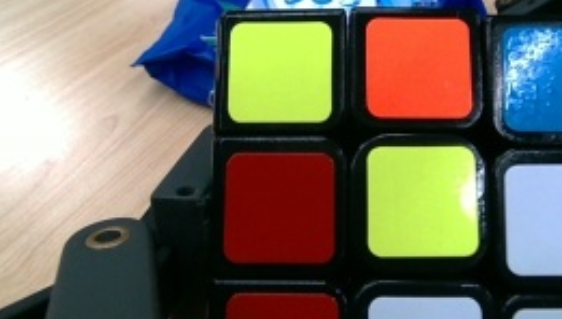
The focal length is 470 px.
1. What is the depth value of the point at <446, 304>?
0.066 m
2. If I'm looking through this camera, how far away is the point at <106, 61>?
0.333 m
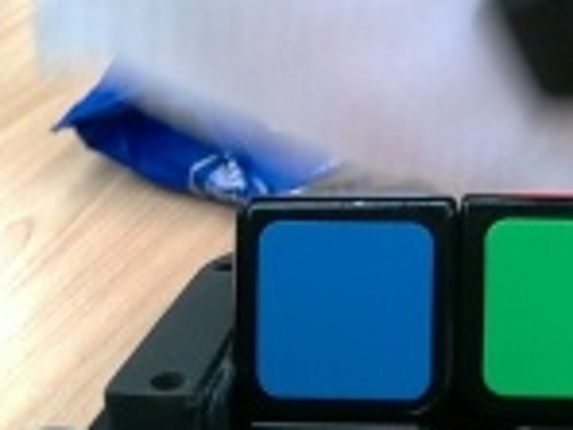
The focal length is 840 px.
3. What is the depth value of the point at <168, 133>?
0.298 m
4. If I'm looking through this camera, how far away is the point at <79, 195>?
0.316 m
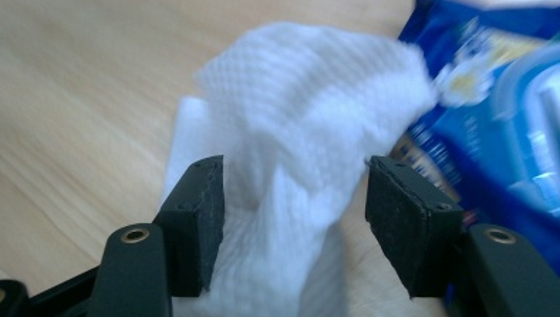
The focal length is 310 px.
5. What is the depth value of the point at <58, 167>?
0.127 m
6. If I'm looking through this camera, how far away is the point at <481, 12>?
0.165 m
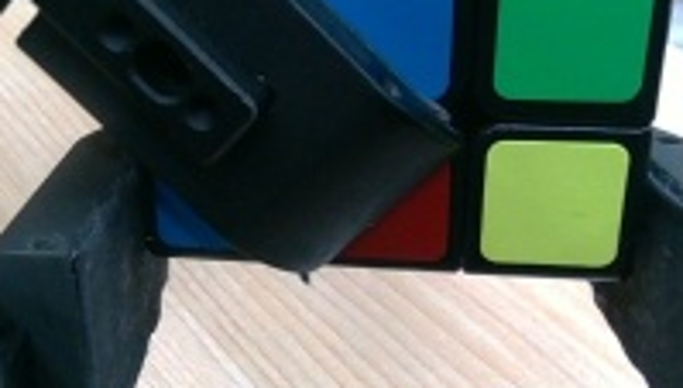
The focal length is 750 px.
7. What is the depth value of the point at <375, 351>?
0.221 m
8. If I'm looking through this camera, how far away is the point at <506, 252>?
0.099 m
